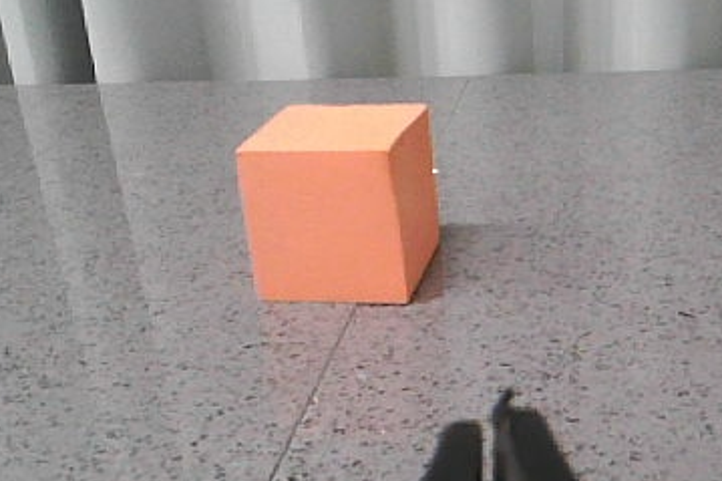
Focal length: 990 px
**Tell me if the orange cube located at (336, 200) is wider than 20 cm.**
no

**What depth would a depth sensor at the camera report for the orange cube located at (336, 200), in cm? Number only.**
36.5

